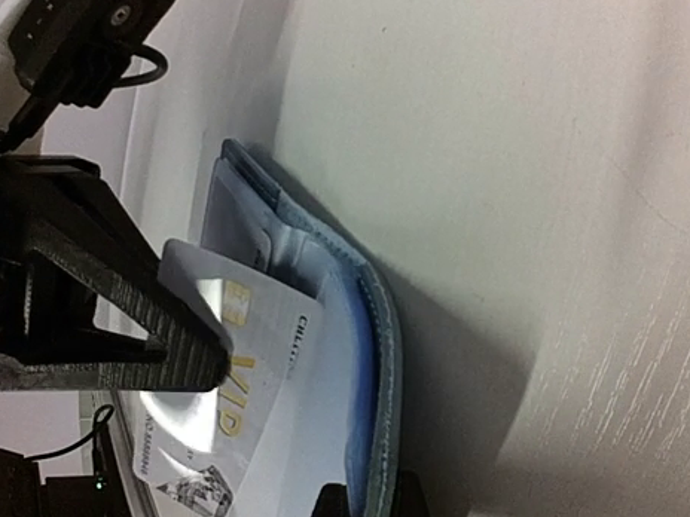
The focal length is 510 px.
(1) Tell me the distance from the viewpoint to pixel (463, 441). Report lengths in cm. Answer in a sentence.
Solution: Measured from the camera, pixel (463, 441) is 8.6 centimeters away.
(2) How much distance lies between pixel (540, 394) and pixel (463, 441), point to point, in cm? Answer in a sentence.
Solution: Pixel (463, 441) lies at a distance from pixel (540, 394) of about 2.0 centimeters.
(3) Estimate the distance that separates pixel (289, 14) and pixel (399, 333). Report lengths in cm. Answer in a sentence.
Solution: A straight line from pixel (289, 14) to pixel (399, 333) would be 11.7 centimeters long.
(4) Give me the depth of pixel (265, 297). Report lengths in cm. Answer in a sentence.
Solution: The scene depth at pixel (265, 297) is 12.4 centimeters.
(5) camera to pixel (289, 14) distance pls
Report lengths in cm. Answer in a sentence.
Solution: The depth of pixel (289, 14) is 15.7 centimeters.
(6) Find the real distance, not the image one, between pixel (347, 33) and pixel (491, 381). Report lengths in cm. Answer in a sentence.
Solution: The direct distance between pixel (347, 33) and pixel (491, 381) works out to 9.4 centimeters.
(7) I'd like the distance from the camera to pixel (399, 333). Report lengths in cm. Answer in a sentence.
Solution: Pixel (399, 333) has a depth from the camera of 9.7 centimeters.
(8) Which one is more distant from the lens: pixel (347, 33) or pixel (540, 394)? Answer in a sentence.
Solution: Between pixel (347, 33) and pixel (540, 394), the object deeper in the scene is pixel (347, 33).
